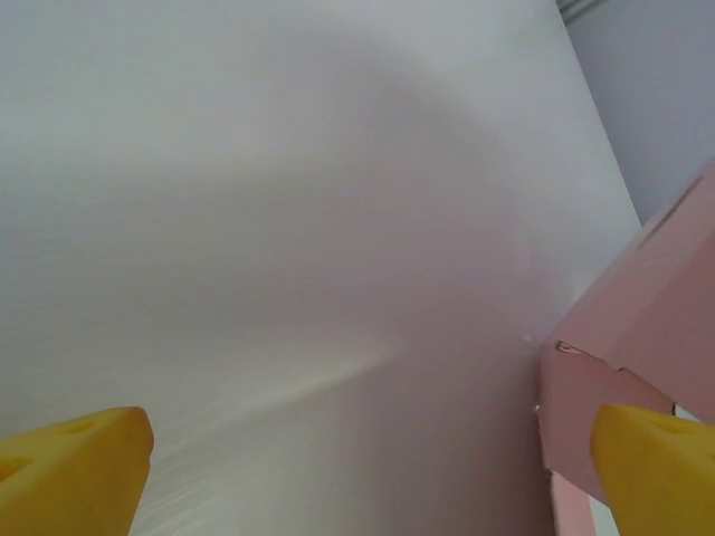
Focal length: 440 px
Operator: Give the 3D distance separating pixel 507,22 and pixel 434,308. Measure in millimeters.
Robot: approximately 394 millimeters
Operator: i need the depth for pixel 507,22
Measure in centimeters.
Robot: approximately 46.8 centimeters
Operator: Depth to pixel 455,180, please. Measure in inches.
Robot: approximately 11.1 inches
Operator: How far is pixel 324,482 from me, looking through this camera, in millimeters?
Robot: approximately 151 millimeters
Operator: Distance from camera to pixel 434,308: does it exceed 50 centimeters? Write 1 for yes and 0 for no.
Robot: 0
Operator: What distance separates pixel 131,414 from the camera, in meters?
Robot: approximately 0.088 meters
